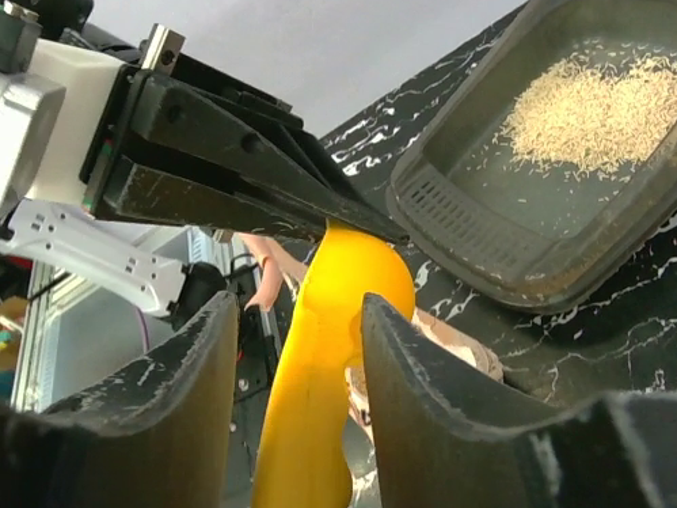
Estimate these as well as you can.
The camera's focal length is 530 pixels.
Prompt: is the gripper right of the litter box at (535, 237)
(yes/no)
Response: No

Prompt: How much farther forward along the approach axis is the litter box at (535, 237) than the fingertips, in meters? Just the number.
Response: 0.230

